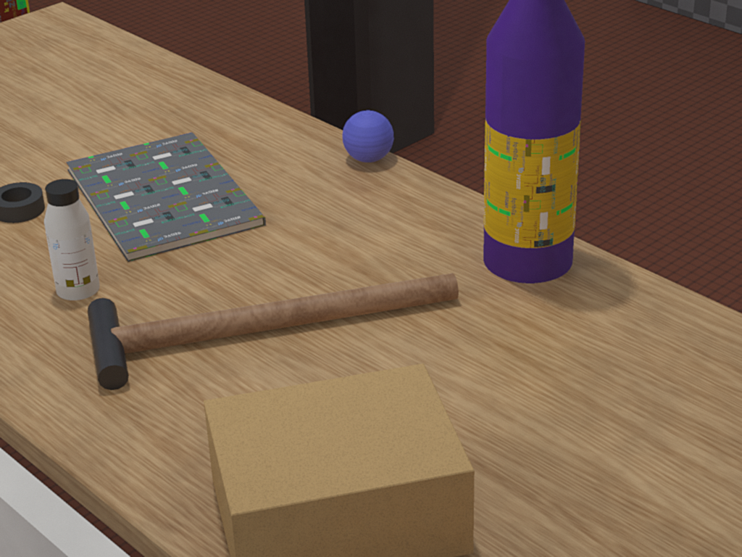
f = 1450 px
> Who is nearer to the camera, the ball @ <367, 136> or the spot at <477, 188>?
The ball @ <367, 136>
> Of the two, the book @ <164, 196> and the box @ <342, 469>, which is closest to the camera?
The box
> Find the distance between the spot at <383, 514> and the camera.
Approximately 1.04 metres
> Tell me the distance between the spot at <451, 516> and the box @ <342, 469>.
Approximately 0.09 metres
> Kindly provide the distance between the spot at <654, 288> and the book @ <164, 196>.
Approximately 0.52 metres
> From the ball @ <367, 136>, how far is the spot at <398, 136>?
Approximately 1.70 metres
